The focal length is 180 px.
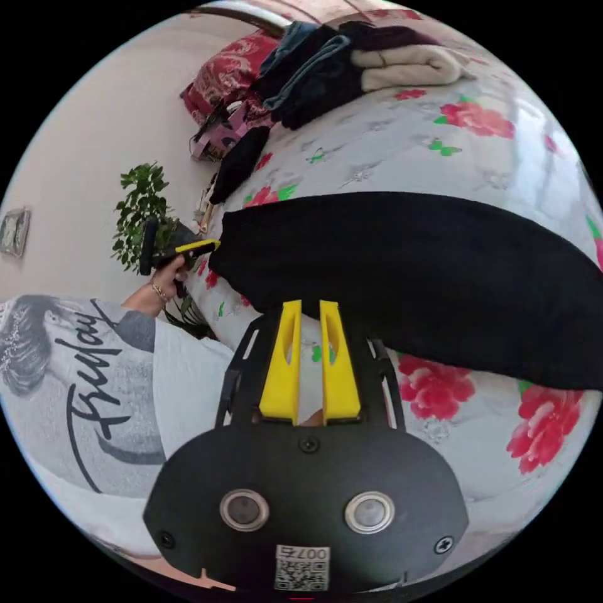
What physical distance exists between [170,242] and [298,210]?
2.126 ft

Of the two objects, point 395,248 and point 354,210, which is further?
point 354,210

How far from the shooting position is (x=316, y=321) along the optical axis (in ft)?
0.840

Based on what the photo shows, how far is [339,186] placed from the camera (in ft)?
0.903

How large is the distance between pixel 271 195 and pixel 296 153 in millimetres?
157

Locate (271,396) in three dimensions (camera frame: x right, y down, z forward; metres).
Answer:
(-0.011, 0.035, 0.064)

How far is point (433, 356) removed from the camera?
0.481ft

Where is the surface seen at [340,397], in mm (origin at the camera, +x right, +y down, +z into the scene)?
(16, 35, 63)

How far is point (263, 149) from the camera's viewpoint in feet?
1.936

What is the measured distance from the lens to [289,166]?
0.409m

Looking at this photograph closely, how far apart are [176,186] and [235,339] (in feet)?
4.229

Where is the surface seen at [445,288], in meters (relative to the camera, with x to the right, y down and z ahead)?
(0.149, -0.019, 0.144)

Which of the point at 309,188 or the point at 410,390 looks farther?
the point at 309,188

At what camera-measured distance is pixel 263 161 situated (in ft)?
1.802

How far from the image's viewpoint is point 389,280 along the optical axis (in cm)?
18.7

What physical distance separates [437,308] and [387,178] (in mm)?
214

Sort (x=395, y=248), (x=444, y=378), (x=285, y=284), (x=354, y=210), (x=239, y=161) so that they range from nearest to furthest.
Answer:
(x=444, y=378), (x=395, y=248), (x=354, y=210), (x=285, y=284), (x=239, y=161)

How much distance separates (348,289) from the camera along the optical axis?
0.734 ft

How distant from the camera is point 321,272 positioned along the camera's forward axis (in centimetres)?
25.5

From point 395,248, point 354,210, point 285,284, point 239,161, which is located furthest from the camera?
point 239,161

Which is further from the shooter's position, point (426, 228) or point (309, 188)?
point (309, 188)

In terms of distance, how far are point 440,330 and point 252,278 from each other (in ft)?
1.102

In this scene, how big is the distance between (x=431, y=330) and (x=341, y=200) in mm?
230
